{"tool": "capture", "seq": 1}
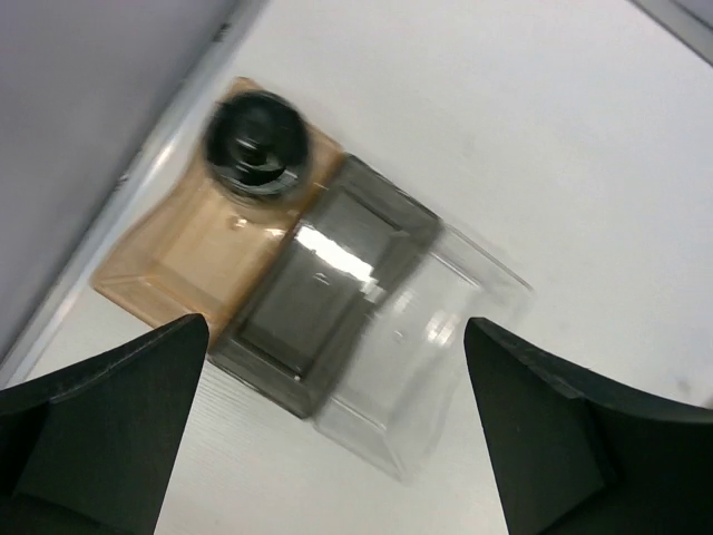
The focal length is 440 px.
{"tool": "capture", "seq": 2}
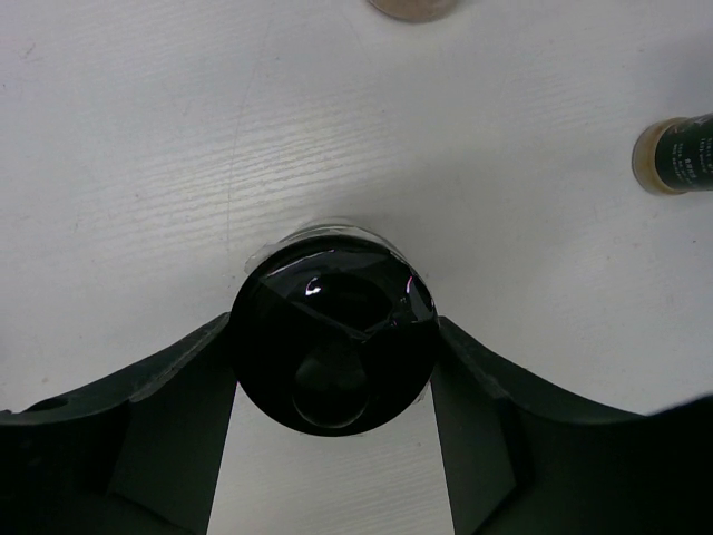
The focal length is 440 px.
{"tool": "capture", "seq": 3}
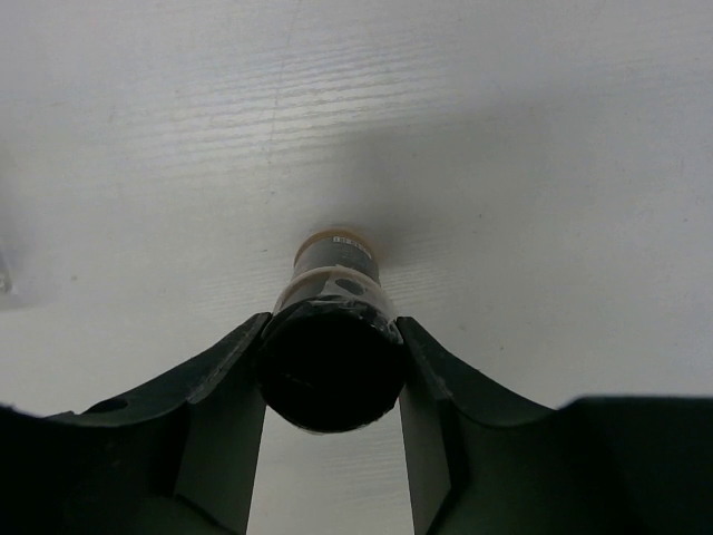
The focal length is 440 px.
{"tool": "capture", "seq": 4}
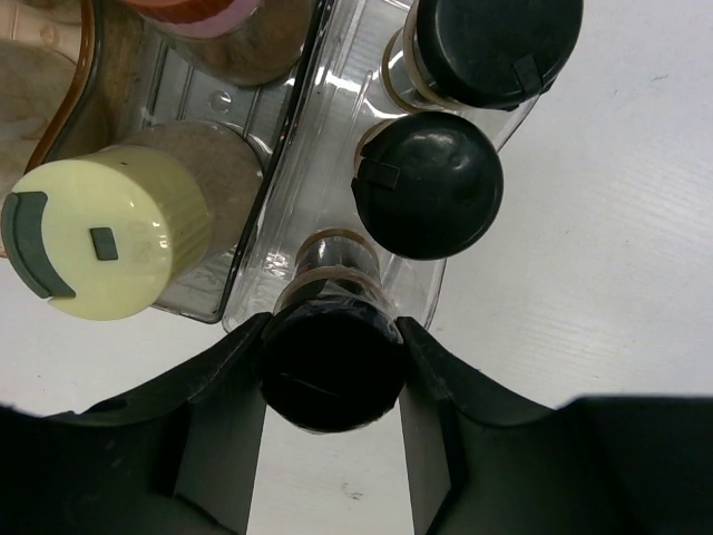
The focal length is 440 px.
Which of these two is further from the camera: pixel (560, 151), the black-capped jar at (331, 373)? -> pixel (560, 151)
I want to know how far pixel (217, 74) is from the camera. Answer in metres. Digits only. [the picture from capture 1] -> 0.332
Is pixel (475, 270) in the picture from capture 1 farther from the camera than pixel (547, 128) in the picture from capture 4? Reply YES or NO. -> YES
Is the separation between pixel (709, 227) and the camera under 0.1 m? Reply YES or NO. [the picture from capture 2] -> NO
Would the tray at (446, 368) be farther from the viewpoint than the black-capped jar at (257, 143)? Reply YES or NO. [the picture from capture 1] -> YES
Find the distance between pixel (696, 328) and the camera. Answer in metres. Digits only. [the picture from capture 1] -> 0.388
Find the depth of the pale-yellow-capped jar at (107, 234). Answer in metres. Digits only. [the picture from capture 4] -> 0.116
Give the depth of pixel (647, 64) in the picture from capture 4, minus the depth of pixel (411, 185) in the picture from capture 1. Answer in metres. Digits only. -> -0.145
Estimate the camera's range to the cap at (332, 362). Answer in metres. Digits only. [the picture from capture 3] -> 0.117
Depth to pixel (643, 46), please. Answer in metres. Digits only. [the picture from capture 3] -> 0.190
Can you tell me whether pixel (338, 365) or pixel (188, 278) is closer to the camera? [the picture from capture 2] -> pixel (338, 365)
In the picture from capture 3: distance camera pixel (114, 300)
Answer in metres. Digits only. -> 0.228
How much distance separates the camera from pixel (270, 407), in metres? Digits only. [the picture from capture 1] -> 0.339
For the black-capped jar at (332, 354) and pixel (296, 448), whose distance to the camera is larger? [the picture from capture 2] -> pixel (296, 448)
